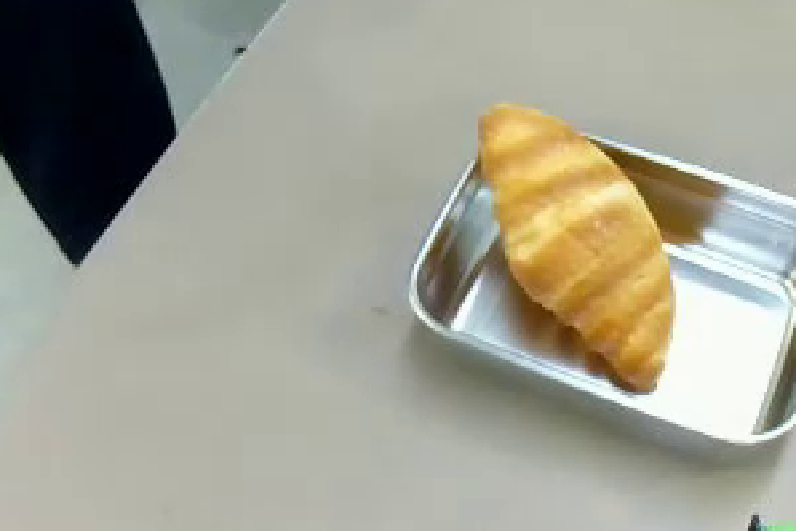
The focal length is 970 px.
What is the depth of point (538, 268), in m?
0.426
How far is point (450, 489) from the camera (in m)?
0.440
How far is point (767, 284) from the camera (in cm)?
48.1
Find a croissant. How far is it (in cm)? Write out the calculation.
Position in the image: (583, 249)
Opposite edges: (482, 141), (671, 330)
Size in pixels = sqrt((671 - 482)^2 + (330 - 141)^2) = 267 px
True size ≈ 12.4 cm
Distance = focal length * true size / size in pixels = 970 * 12.4 / 267 = 45.0 cm
